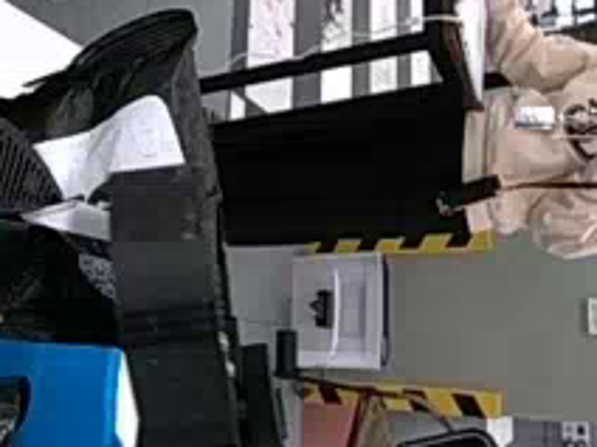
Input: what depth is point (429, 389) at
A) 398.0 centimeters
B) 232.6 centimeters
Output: B) 232.6 centimeters
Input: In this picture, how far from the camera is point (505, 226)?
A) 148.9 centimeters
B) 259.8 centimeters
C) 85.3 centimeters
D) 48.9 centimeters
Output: A) 148.9 centimeters
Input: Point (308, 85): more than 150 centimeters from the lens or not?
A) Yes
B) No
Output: A) Yes
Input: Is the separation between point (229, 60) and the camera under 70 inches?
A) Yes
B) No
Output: B) No
